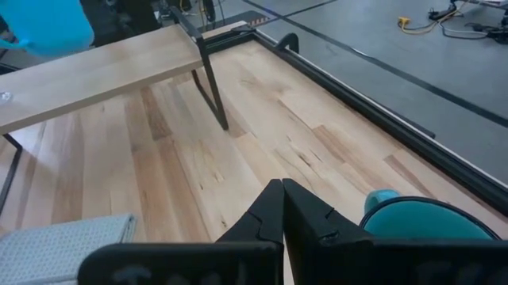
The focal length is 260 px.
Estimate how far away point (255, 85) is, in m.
0.58
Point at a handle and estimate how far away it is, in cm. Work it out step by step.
Location: (382, 195)
Endpoints: (364, 205), (392, 190)
Size in the image = √((392 - 364)² + (205 - 190)²) = 32 px
Actual size ≈ 3.4 cm
Distance = focal length × actual size / size in the image = 260 × 3.4 / 32 = 27.6 cm
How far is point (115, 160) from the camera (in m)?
0.47
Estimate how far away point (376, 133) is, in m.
0.43
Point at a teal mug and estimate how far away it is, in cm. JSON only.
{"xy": [409, 217], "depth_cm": 23.4}
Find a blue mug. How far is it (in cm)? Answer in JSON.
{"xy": [50, 27], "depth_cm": 31.0}
